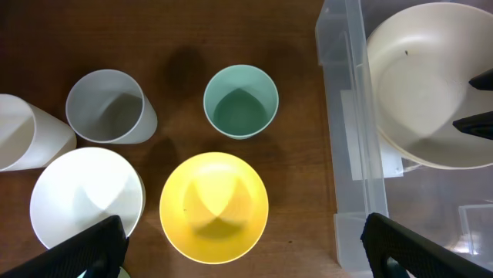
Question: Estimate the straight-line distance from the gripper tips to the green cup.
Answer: approx. 25.3 cm

